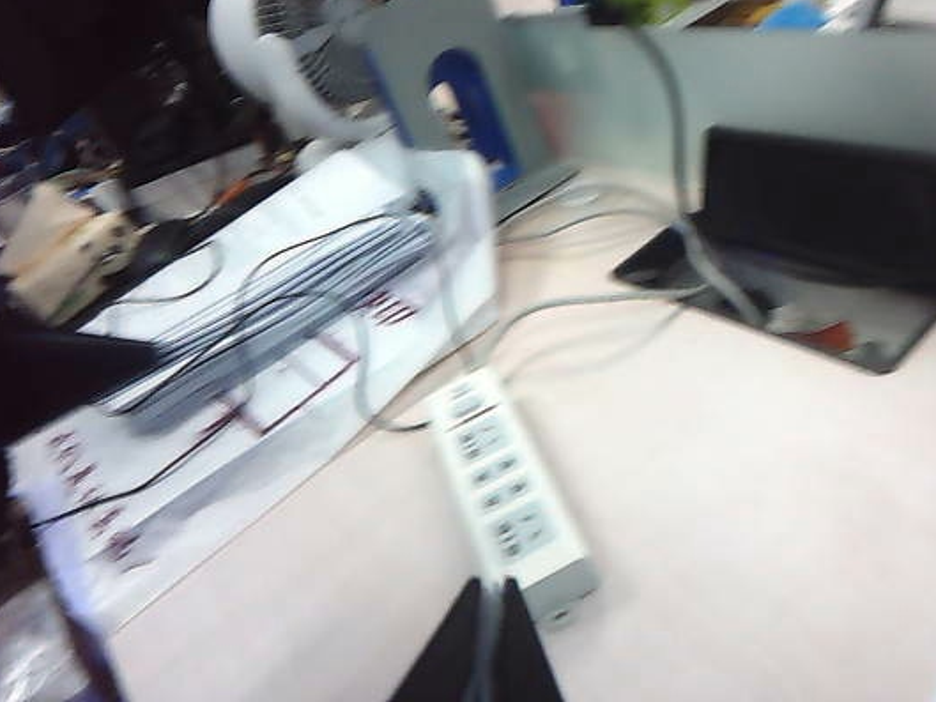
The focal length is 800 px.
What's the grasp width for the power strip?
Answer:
5.5 cm
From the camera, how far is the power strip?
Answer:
44.4 cm
